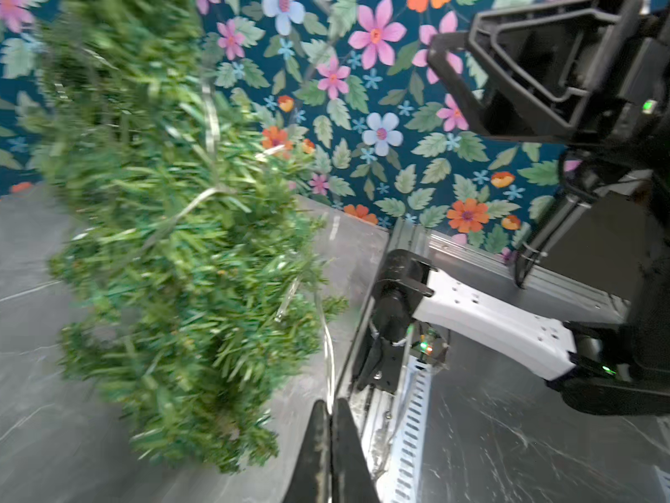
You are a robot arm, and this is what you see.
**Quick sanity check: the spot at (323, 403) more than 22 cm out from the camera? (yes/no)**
No

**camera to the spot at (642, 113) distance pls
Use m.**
0.165 m

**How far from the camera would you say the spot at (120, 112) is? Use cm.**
13.5 cm

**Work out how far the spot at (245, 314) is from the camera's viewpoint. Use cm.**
18.1 cm

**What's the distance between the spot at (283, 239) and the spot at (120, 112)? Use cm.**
10.4 cm

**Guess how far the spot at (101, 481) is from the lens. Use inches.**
11.9 in

